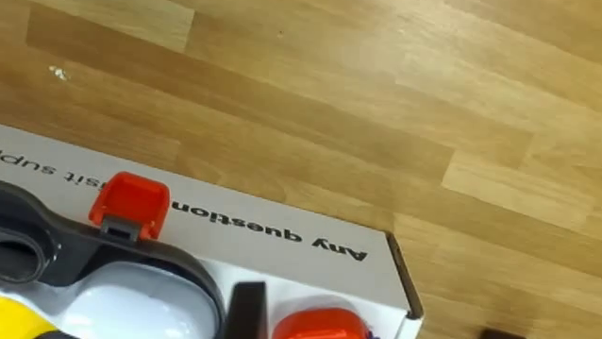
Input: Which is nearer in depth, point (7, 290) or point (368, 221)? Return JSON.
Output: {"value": "point (7, 290)"}
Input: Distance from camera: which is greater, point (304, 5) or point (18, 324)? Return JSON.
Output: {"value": "point (304, 5)"}
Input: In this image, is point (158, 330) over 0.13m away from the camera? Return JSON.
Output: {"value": true}
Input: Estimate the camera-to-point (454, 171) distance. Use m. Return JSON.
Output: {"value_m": 0.464}
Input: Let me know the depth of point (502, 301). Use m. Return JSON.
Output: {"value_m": 0.495}
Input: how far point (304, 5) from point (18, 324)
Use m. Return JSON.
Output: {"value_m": 0.243}
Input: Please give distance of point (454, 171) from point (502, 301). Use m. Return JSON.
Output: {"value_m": 0.110}
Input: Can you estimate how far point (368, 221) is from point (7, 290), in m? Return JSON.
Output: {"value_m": 0.238}
